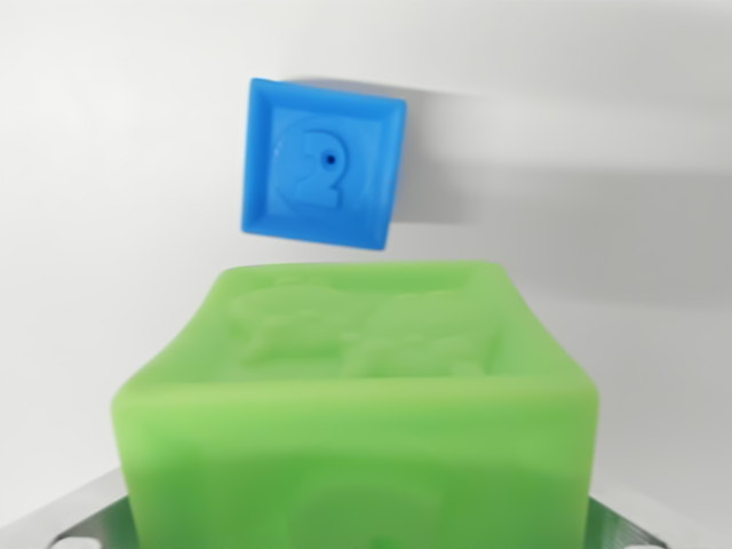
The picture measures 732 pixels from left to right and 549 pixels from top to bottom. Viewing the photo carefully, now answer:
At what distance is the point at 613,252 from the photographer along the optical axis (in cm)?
26.7

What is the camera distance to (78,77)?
24.7cm

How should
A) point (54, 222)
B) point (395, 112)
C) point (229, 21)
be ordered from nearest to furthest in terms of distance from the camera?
point (395, 112) → point (229, 21) → point (54, 222)

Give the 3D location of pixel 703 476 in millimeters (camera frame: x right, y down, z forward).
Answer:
(169, 103, 299)

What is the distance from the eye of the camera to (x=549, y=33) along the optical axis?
241 millimetres

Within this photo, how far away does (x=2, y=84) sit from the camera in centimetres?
24.8

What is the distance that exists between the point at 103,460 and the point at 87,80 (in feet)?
0.610

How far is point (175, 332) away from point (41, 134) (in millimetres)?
105

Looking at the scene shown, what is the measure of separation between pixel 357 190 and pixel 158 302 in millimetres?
125

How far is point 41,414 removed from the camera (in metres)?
0.293

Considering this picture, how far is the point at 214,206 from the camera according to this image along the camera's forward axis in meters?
0.262

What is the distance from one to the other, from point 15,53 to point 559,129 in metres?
0.233

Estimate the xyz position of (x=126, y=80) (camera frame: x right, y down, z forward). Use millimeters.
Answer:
(-105, -83, 248)

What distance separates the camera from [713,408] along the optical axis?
11.36 inches

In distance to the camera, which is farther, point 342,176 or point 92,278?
point 92,278

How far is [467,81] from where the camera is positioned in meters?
0.246

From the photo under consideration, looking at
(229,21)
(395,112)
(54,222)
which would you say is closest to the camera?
(395,112)

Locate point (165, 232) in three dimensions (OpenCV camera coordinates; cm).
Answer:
(-9.6, -2.0, 26.6)

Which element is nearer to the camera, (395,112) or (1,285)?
(395,112)

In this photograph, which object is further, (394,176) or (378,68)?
(378,68)

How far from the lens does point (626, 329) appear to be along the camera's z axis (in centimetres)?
27.7

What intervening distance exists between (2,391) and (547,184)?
28.1cm
